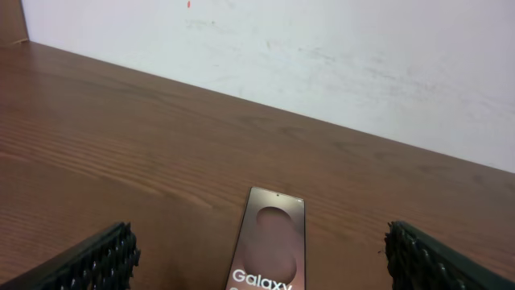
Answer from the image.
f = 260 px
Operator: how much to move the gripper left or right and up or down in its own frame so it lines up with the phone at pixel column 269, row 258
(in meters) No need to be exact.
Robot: Go 0.01 meters right and 0.15 meters down.
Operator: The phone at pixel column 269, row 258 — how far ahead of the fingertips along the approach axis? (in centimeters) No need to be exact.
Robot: About 12 centimeters along the axis.
